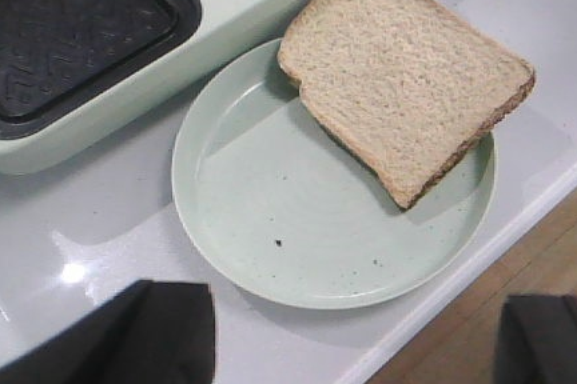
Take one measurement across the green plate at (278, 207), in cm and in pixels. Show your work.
Real size ≈ 17.5 cm
Edge pixels: (180, 128), (457, 252)
Size in pixels = √((457 - 180)² + (252 - 128)²) = 303 px
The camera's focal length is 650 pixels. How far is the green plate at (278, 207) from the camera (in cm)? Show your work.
Depth = focal length · real size / size in pixels = 650 · 17.5 / 303 = 37.5 cm
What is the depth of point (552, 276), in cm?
116.3
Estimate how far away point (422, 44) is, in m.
0.396
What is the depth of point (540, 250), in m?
1.187
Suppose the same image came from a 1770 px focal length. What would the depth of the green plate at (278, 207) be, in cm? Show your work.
Depth = focal length · real size / size in pixels = 1770 · 17.5 / 303 = 102.2 cm
